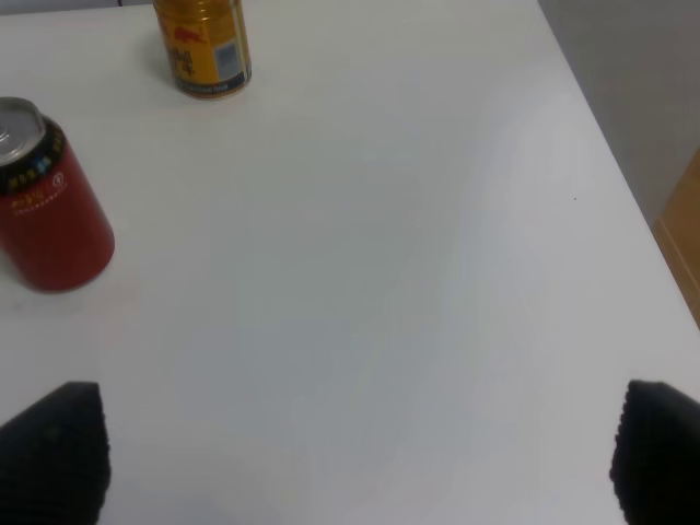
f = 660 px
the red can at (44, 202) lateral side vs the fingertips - Left
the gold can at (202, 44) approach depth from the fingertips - 42.9 centimetres
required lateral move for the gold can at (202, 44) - Left
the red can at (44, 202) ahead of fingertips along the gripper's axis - 26.2 centimetres
